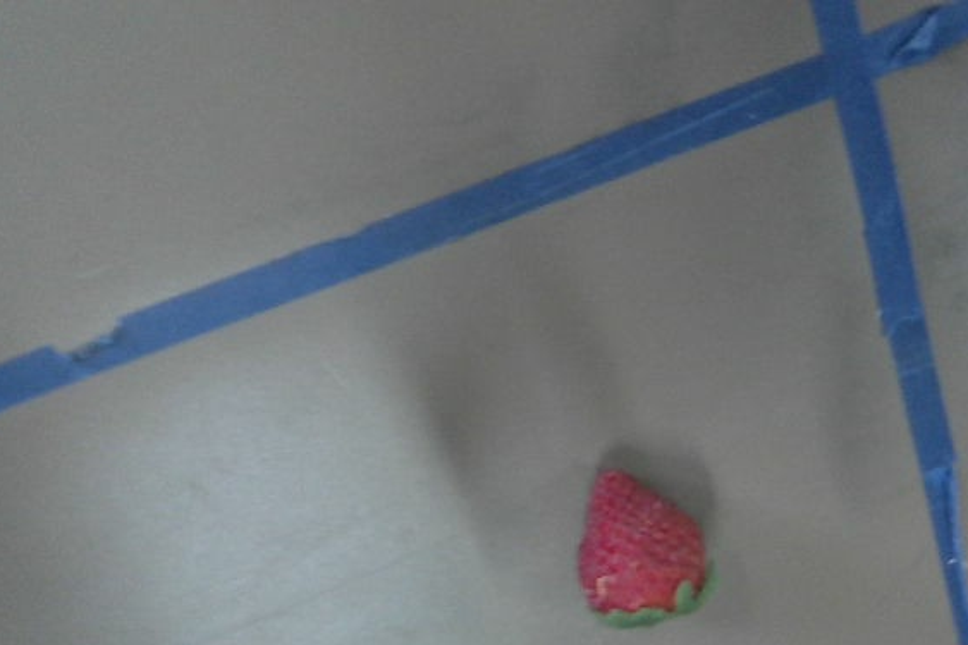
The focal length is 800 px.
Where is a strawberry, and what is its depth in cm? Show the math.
Pixel: (645, 575)
Edge pixels: (644, 485), (644, 623)
Size in the image = 623 - 485 = 138 px
Physical size ~ 3.1 cm
Depth = focal length * physical size / size in the image = 800 * 3.1 / 138 = 18.0 cm
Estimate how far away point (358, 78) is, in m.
0.17
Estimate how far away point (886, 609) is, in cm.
21.2
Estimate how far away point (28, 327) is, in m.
0.18
